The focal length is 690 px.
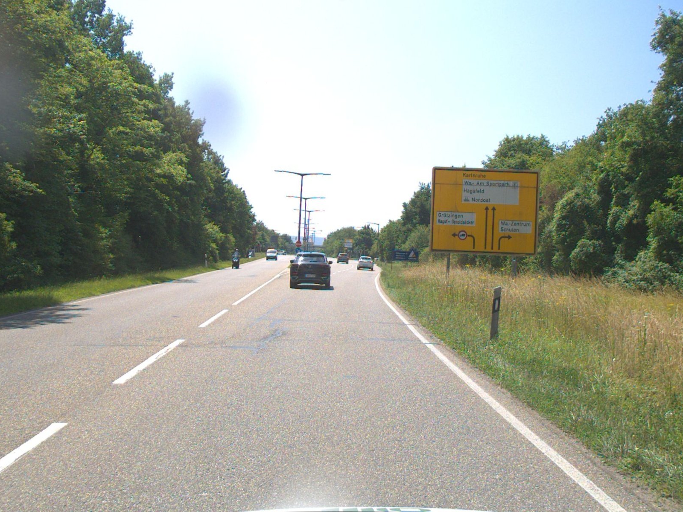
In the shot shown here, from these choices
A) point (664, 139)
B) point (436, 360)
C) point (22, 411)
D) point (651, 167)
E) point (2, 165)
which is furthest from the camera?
point (651, 167)

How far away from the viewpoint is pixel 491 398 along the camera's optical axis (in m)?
7.52

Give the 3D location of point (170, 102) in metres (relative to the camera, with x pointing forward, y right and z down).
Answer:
(60.96, -15.16, -12.95)

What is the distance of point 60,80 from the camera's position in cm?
1983

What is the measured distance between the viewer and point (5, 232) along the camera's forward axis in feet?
73.0

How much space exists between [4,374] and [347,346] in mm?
5300

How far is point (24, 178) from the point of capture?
81.0ft

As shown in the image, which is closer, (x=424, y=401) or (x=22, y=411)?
(x=22, y=411)

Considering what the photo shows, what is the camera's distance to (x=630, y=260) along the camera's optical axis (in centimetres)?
4033

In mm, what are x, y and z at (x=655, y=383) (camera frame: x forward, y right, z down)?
(8385, 3803, 1478)

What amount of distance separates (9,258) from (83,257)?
11.5 metres

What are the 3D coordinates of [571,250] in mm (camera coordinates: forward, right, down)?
(43758, 14609, -328)

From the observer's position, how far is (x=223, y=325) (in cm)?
1431

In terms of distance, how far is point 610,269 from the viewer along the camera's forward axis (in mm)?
40471

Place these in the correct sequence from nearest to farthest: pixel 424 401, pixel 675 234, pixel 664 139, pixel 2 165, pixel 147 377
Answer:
pixel 424 401 → pixel 147 377 → pixel 2 165 → pixel 675 234 → pixel 664 139

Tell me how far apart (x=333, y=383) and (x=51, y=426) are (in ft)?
10.7

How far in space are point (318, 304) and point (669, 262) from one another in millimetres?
22539

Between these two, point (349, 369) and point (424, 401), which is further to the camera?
point (349, 369)

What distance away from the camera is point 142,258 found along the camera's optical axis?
4489cm

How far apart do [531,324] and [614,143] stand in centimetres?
3260

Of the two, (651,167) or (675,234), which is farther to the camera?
(651,167)

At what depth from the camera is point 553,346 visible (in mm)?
11906

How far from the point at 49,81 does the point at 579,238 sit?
33402 mm
